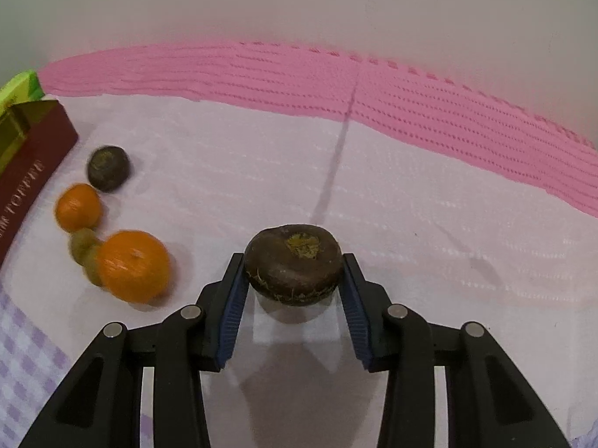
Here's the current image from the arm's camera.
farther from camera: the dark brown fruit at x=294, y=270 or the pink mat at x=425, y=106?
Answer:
The pink mat is farther.
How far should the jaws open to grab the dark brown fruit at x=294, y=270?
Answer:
0.041 m
